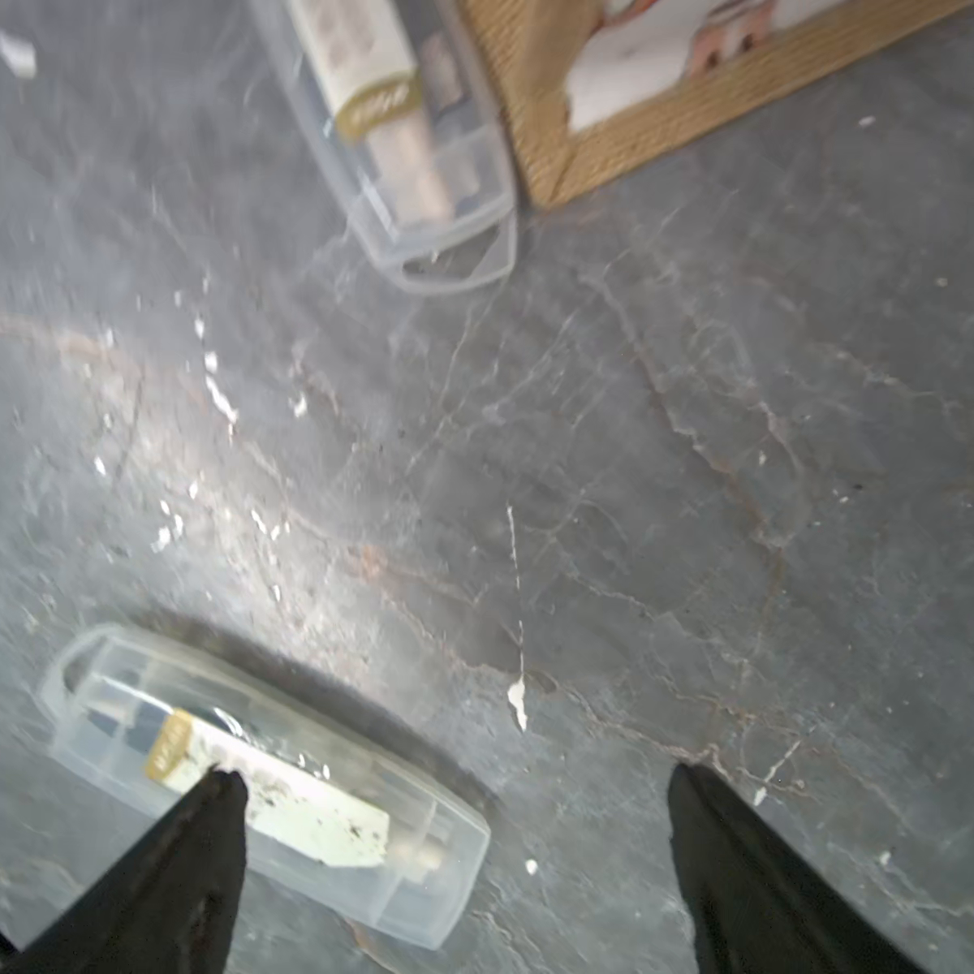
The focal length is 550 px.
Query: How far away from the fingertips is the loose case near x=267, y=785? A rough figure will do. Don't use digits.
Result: Three inches.
